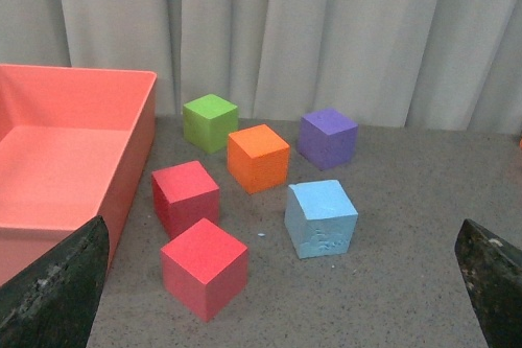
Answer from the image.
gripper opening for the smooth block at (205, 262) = 7.9 cm
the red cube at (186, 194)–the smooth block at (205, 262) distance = 9.7 cm
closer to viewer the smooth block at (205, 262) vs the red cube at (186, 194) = the smooth block
